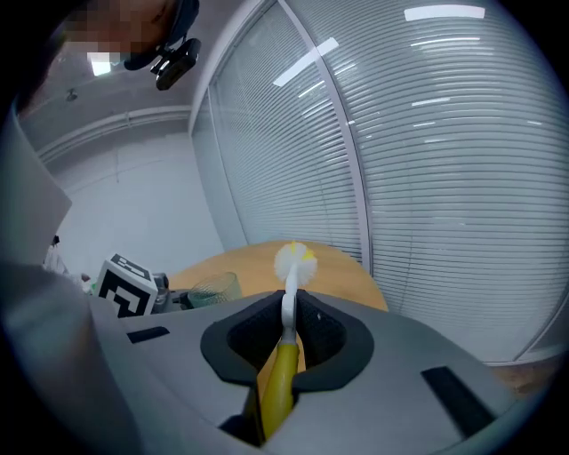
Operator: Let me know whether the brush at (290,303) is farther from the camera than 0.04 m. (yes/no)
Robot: Yes
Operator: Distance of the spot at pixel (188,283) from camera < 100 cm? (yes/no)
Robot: Yes
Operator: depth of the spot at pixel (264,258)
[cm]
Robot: 61.3 cm
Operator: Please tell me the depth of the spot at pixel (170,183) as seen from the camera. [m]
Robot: 1.526 m
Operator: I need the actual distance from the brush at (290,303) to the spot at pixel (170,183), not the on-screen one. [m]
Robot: 2.355 m
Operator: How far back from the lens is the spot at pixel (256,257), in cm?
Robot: 63.7 cm
